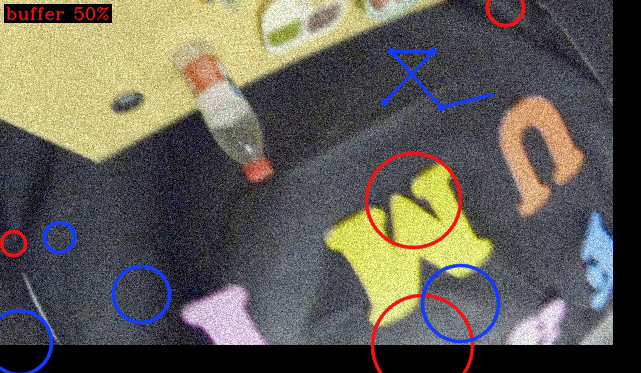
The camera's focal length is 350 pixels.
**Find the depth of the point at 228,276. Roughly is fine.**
754 mm.

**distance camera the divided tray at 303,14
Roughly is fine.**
502 mm.

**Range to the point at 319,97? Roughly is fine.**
820 mm.

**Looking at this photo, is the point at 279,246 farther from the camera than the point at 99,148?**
Yes.

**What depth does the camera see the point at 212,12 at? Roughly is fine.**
403 mm.

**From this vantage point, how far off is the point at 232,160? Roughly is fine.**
792 mm.

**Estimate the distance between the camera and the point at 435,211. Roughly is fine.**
814 mm.

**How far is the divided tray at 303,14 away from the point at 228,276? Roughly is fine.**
642 mm.

